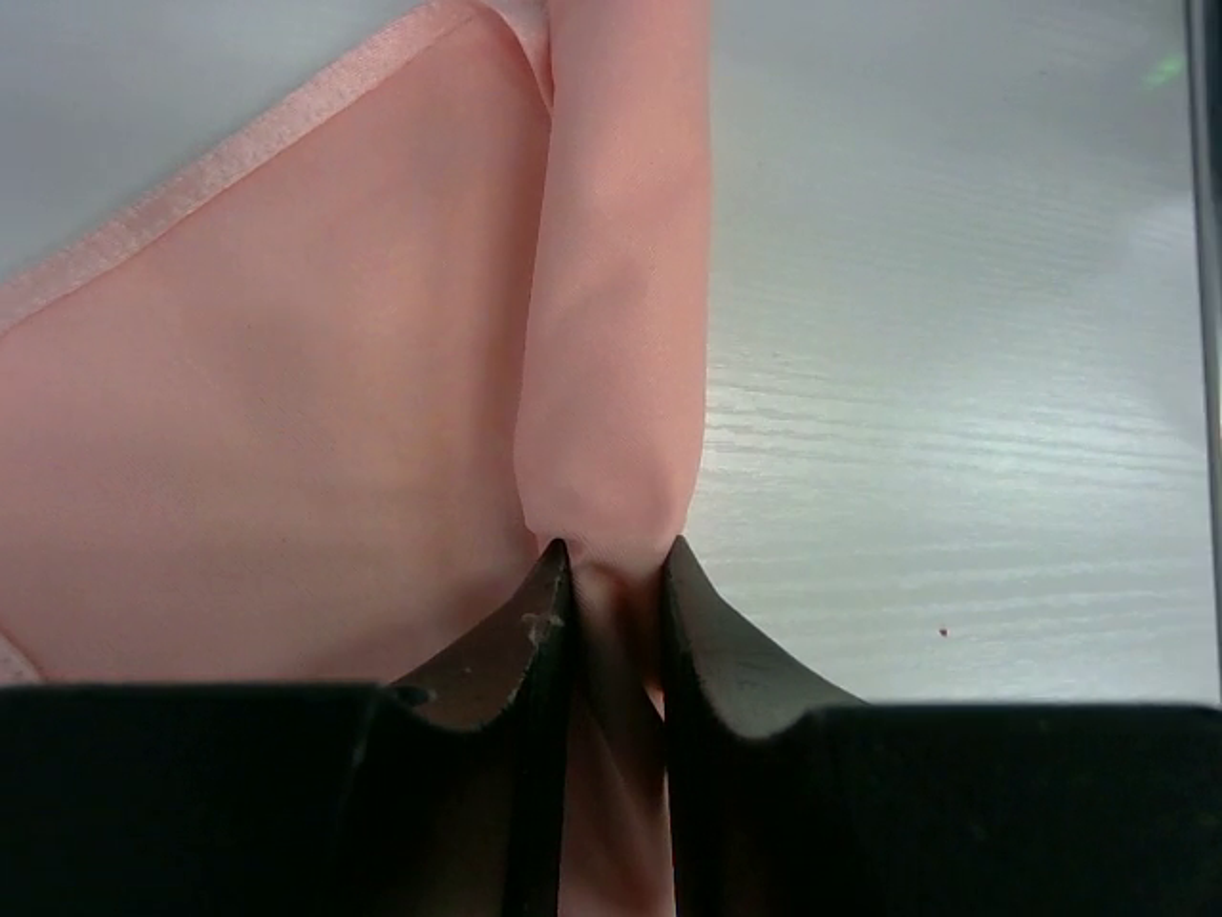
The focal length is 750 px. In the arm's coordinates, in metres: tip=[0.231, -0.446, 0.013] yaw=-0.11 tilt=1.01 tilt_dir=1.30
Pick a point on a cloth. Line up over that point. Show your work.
Cloth: at (384, 352)
Where the gripper would land: (613, 555)
Error right in the picture ≈ -0.045 m
Error up in the picture ≈ 0.039 m
Picture right, in the arm's axes = (cos(yaw), sin(yaw)) = (cos(-0.11), sin(-0.11)) = (0.994, -0.110)
Picture up, in the arm's axes = (-sin(yaw), cos(yaw)) = (0.110, 0.994)
Move = error right * picture right + error up * picture up = -0.045 * (0.994, -0.110) + 0.039 * (0.110, 0.994) = (-0.040, 0.044) m
Target = tip + move = (0.231, -0.446) + (-0.040, 0.044) = (0.191, -0.402) m
Length of the move = sqrt((-0.040)^2 + 0.044^2) = 0.059 m
Already lined up (within 0.02 m)? 0.059 >= 0.02, so no
